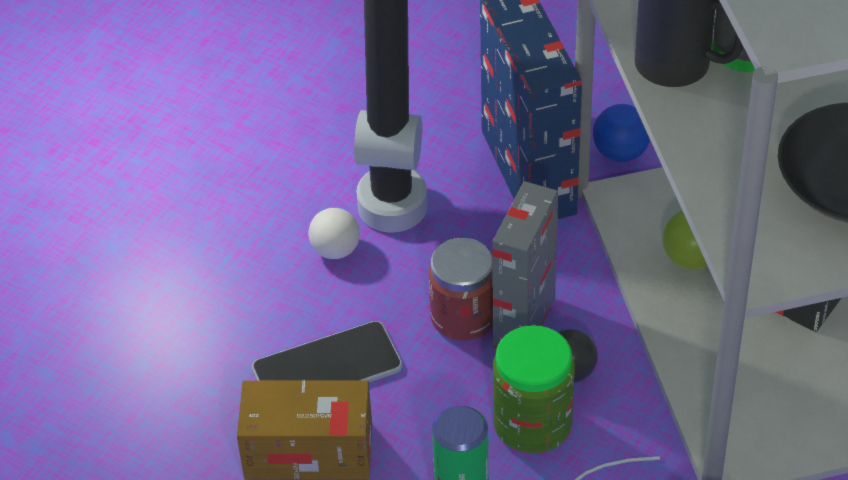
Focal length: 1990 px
The range from the camera to the jar at (533, 389) is 1.95 m.
The actual distance between the box at (530, 100) and the ball at (334, 233) is close to 0.27 m.
Of the box at (530, 100) and point (128, 65), nearest the camera position is the box at (530, 100).
Of point (819, 35) and point (383, 223), the one in front from the camera's view is point (819, 35).
